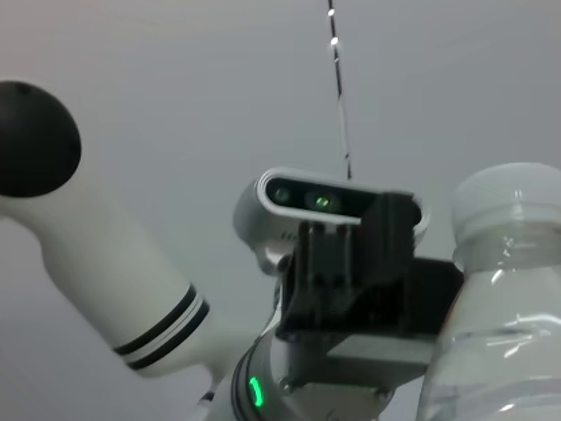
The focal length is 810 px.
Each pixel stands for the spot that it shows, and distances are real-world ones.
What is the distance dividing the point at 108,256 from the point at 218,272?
355mm

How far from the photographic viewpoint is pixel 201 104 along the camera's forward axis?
32.02 inches

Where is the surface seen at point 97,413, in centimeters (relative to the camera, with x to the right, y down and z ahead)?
(-18.1, 20.3, 82.4)

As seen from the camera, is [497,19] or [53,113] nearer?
[53,113]

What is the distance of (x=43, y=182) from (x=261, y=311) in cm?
41.5

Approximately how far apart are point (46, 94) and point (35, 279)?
16.21 inches

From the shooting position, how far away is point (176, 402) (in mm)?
824

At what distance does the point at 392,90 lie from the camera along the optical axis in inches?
31.91

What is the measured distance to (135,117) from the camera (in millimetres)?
815

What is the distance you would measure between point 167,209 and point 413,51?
289 mm

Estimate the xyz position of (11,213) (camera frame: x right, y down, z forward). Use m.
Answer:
(-0.140, 0.002, 0.444)

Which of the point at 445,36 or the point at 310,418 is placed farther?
the point at 445,36

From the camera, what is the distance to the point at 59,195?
44.6cm

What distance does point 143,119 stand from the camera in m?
0.81

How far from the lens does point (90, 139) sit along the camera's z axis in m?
0.82

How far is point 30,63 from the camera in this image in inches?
32.01

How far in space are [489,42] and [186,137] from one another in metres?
0.31

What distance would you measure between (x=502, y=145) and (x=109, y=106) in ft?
1.28

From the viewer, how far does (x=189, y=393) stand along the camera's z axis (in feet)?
2.70

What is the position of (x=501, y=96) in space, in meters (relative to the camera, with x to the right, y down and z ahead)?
(0.221, -0.115, 0.809)

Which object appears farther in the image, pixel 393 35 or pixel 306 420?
pixel 393 35
